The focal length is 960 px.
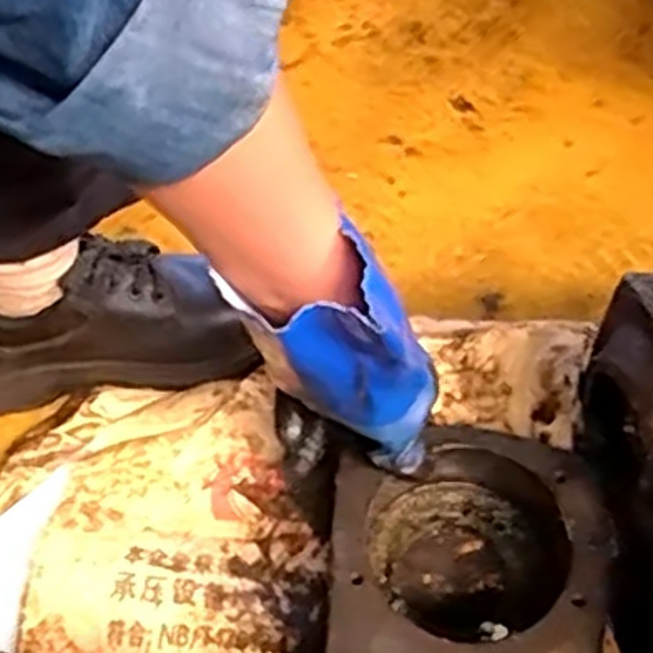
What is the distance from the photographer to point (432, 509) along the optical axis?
616mm

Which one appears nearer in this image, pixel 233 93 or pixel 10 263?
pixel 233 93

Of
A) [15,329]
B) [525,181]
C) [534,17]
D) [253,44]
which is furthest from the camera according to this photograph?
[534,17]

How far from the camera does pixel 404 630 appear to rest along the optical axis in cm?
51.8

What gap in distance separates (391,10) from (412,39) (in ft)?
0.165

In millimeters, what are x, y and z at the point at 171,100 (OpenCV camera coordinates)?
(-54, -79, 345)

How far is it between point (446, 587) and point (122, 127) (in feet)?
1.258

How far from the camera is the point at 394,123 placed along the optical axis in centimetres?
87.3

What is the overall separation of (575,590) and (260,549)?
20.4 cm

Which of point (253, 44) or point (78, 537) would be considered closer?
point (253, 44)

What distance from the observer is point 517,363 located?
66.5 cm

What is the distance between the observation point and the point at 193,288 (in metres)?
0.680

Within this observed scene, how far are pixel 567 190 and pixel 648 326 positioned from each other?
324 mm

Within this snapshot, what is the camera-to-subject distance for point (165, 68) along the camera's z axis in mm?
338

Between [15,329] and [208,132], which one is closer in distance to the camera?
[208,132]

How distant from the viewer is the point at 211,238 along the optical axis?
42.9 centimetres

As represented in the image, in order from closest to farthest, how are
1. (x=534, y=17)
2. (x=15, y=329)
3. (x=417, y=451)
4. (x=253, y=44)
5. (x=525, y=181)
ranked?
1. (x=253, y=44)
2. (x=417, y=451)
3. (x=15, y=329)
4. (x=525, y=181)
5. (x=534, y=17)

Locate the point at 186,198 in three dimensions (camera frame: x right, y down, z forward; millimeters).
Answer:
(-58, -53, 410)

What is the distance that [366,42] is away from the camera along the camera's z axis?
3.030ft

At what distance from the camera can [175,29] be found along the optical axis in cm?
33.7

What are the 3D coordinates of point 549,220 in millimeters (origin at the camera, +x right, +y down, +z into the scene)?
(187, -89, 806)

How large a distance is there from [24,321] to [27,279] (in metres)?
0.034

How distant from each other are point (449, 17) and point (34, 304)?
20.86 inches
